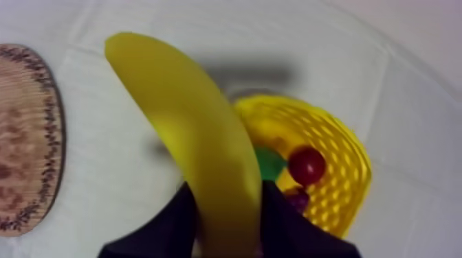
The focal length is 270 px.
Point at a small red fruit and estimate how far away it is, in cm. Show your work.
Location: (306, 162)
Endpoints: (293, 152), (319, 178)
Size in the image = √((319 − 293)² + (178 − 152)²) = 37 px
True size ≈ 4.5 cm
Distance = focal length × true size ÷ size in the image = 270 × 4.5 ÷ 37 = 32.8 cm
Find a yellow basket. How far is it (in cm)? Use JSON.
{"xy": [287, 125], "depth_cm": 31.5}
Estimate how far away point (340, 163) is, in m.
0.301
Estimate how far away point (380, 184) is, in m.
0.368
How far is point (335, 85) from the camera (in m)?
0.358
